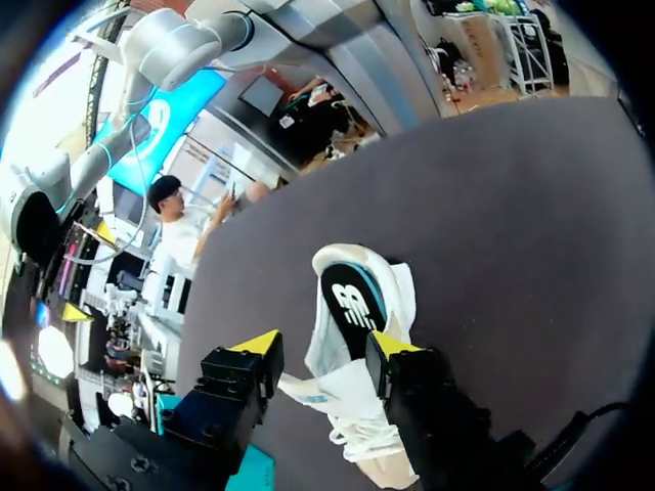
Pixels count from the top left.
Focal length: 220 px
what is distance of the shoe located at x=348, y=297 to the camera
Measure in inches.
8.1 inches

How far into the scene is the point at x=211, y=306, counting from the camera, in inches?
23.2 inches

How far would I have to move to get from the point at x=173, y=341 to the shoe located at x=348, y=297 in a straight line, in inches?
95.8 inches

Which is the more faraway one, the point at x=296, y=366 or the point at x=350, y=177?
the point at x=350, y=177

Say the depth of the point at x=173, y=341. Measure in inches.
68.5 inches

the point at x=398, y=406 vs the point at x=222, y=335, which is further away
the point at x=222, y=335

